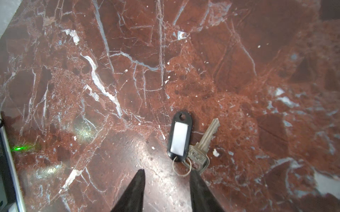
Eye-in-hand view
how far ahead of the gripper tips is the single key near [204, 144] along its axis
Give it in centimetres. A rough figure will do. The forward distance from the fingertips along the gripper's pointing direction to the single key near [204, 144] is 3 centimetres.
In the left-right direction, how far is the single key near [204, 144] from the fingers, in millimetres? Relative to the jaws, the side-to-side position of the single key near [204, 144] is 39 millimetres right.
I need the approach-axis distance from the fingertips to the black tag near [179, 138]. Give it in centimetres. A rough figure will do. Along where the gripper points, the separation between its tips and the black tag near [179, 138] is 3 centimetres.
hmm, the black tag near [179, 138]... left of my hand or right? To reach the black tag near [179, 138], the hand has to go right.
